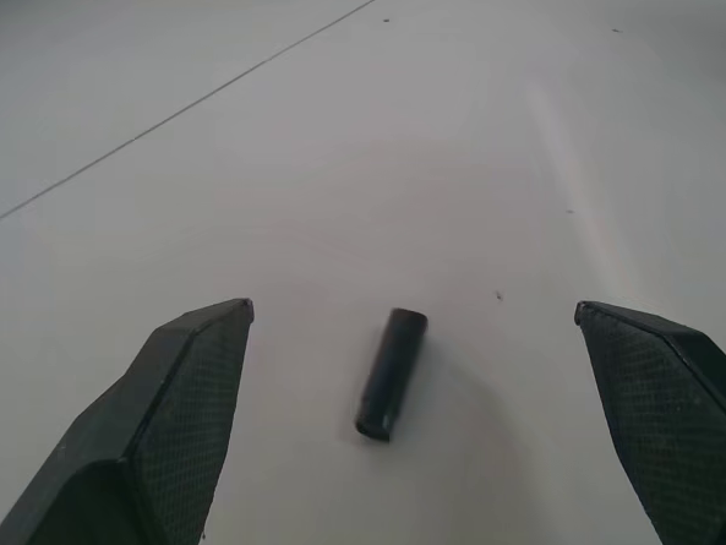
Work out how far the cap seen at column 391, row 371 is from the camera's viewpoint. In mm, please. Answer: It's about 116 mm away.
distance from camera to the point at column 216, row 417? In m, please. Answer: I'd say 0.080 m.
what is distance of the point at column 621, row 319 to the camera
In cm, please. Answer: Looks like 8.4 cm.
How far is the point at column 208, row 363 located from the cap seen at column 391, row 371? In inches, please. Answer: About 2.0 in apart.
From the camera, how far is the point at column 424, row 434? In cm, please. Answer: Somewhere near 11.3 cm.
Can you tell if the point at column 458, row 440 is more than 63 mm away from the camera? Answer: Yes.
